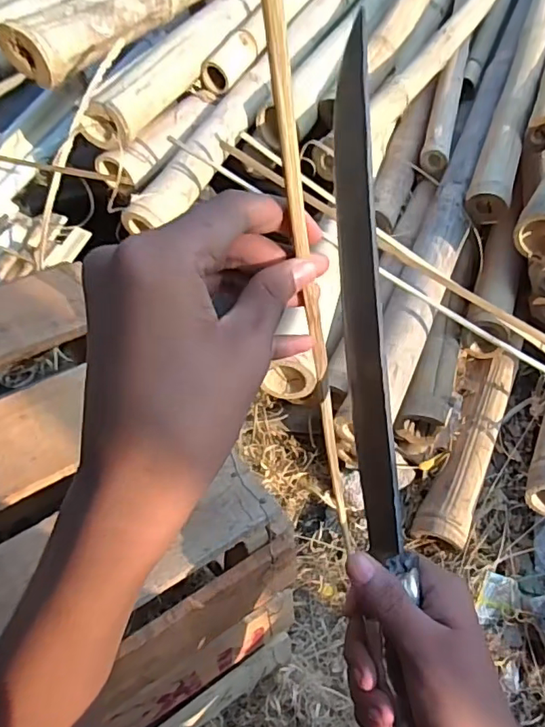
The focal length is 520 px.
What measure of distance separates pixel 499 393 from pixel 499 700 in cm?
65.4

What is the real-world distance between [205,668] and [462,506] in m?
0.422

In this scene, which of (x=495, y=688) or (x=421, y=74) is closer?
(x=495, y=688)

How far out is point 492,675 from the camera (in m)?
0.221

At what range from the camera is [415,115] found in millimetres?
991

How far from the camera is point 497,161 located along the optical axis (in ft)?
2.619

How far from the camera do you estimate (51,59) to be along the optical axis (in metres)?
0.818

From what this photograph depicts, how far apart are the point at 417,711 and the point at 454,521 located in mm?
504

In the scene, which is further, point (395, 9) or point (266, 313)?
point (395, 9)

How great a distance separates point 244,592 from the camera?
363 mm

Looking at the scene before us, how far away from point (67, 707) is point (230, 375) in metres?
0.137

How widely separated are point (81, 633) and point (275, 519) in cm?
19.0

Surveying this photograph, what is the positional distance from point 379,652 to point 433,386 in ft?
1.850

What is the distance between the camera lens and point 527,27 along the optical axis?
0.973m

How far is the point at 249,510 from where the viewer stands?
0.357 metres

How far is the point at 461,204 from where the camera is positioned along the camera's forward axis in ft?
2.633

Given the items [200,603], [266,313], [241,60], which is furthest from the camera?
[241,60]

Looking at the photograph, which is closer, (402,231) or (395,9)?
(402,231)

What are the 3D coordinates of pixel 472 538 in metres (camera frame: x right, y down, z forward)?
(0.302, 0.265, 0.704)

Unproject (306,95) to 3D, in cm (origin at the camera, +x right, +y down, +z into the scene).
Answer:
(7.0, -40.5, 89.6)

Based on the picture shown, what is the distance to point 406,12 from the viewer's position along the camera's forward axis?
38.68 inches

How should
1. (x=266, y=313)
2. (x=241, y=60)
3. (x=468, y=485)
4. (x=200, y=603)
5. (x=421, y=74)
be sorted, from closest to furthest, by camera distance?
(x=266, y=313) < (x=200, y=603) < (x=468, y=485) < (x=421, y=74) < (x=241, y=60)

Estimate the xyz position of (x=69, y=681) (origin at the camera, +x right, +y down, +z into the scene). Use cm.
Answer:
(-7.1, 11.7, 18.9)
